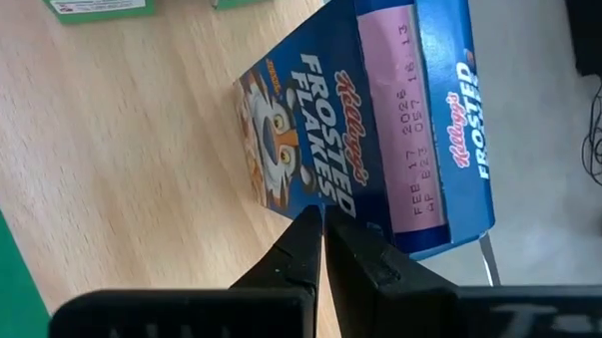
i need the depth for the spot at pixel (7, 199)
[meters] Round it. Reply in plain English.
Maybe 0.15 meters.

Tell me which of the blue cereal box near (379, 120) and the spot at pixel (208, 188) is more distant from the lens. Reply in plain English.
The spot at pixel (208, 188) is the farther one.

Would you say the spot at pixel (268, 247) lies more than 0.1 meters from where the camera is?
Yes.

How far is it from the blue cereal box near (379, 120) over to the spot at pixel (268, 247) in meters? Round it. Reply in plain English.
I get 0.14 meters.

Length of the straight line joining the spot at pixel (573, 194) and the spot at pixel (475, 159) in meters? Round it. Reply in plain English.
Close to 2.42 meters.

The spot at pixel (329, 149) or the spot at pixel (573, 194), farther from camera? Reply in plain English.
It would be the spot at pixel (573, 194).

So how far away from us is the spot at pixel (475, 159) in this picture in meters? Round it. Reply in plain English.
Roughly 0.08 meters from the viewpoint.

So how far away from us is the spot at pixel (524, 147) in this picture in meters? Round it. Reply in plain English.
It's 1.74 meters away.

